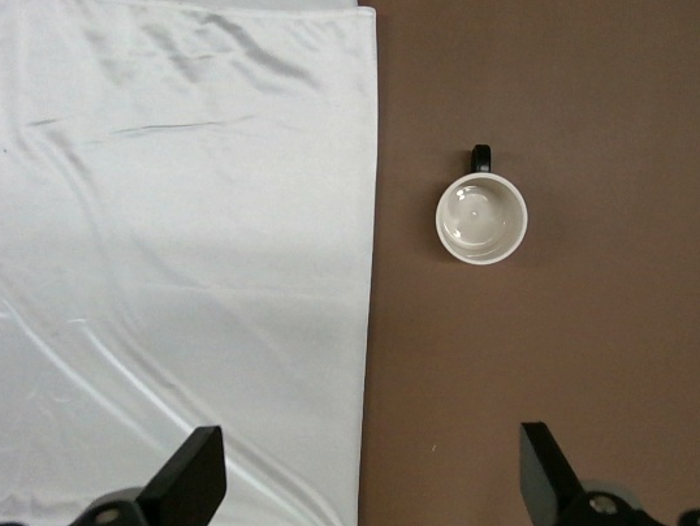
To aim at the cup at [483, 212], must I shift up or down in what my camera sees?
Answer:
up
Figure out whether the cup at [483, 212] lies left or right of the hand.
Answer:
right
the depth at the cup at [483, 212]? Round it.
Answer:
approximately 59 cm
